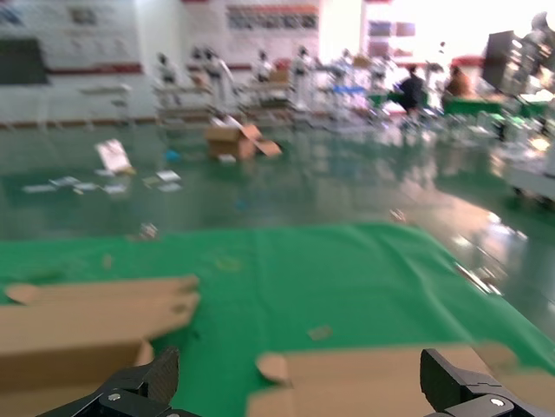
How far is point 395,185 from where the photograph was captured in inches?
154.70

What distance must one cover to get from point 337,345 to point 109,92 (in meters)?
7.519

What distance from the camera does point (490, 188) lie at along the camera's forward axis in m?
3.728

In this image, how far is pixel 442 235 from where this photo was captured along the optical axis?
277.6cm

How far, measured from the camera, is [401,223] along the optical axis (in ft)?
2.640

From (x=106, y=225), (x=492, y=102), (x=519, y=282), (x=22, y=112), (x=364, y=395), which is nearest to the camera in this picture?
(x=364, y=395)

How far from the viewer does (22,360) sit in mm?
384

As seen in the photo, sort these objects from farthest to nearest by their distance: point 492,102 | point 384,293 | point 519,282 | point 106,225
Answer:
point 492,102
point 106,225
point 519,282
point 384,293

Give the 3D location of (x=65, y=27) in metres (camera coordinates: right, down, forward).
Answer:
(-3.908, -3.345, 6.134)

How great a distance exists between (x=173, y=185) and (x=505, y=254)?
3.193 m

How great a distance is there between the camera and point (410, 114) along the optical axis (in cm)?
645.2

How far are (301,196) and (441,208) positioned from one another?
54.21 inches

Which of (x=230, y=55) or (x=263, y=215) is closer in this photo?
(x=263, y=215)

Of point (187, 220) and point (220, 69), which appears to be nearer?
point (187, 220)

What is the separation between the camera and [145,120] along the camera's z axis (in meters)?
7.015

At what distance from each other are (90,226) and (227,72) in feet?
15.896

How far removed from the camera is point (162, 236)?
0.767 m

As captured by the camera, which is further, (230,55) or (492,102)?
(230,55)

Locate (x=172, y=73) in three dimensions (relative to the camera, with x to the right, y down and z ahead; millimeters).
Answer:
(-2119, -2708, 6676)

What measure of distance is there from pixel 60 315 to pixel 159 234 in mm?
308

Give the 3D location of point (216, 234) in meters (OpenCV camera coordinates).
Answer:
(-0.142, 0.055, 0.768)

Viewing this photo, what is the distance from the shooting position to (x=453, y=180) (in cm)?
404.7

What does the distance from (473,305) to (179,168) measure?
4225 mm
